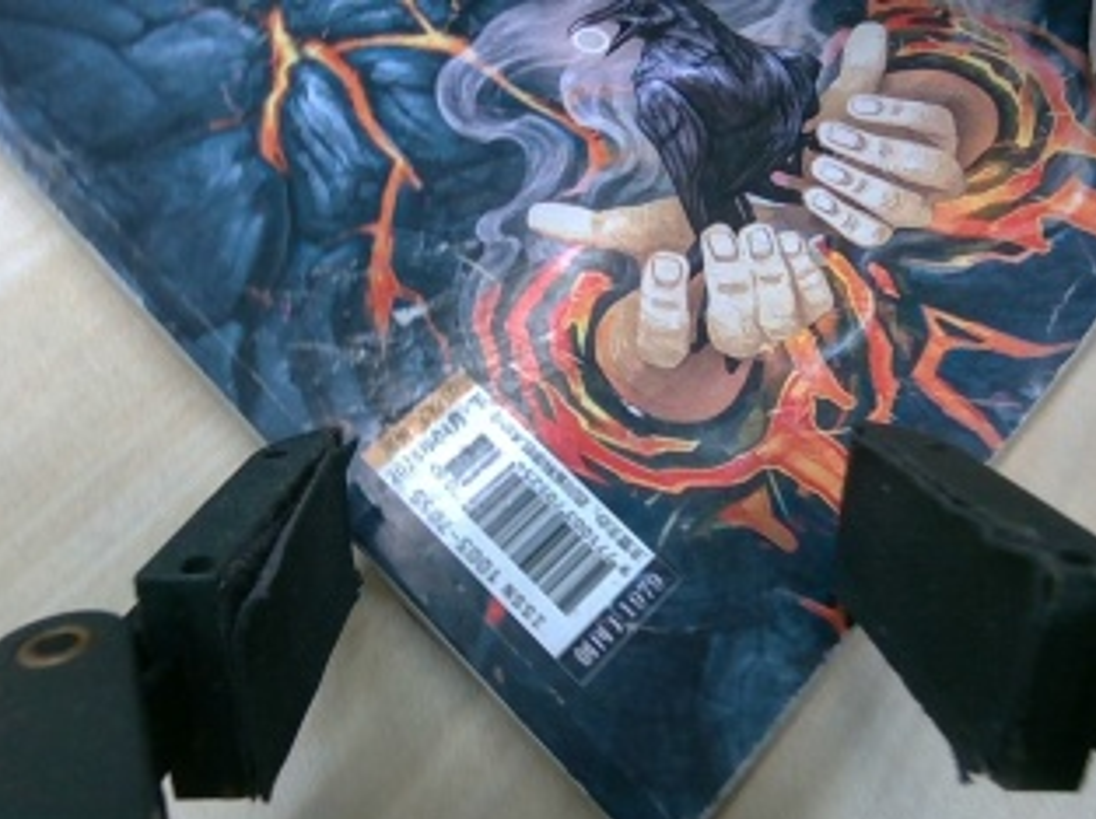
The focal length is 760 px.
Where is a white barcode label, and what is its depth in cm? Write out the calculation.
Position in the image: (526, 530)
Edges: (414, 417), (605, 608)
Apparent span = sqrt((605 - 414)**2 + (608 - 417)**2) = 270 px
Actual span ~ 3.4 cm
Depth = focal length * actual span / apparent span = 760 * 3.4 / 270 = 9.6 cm
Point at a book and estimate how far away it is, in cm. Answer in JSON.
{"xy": [404, 194], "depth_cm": 11.7}
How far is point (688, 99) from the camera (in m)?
0.133
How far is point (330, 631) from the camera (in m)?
0.084
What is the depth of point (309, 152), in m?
0.120
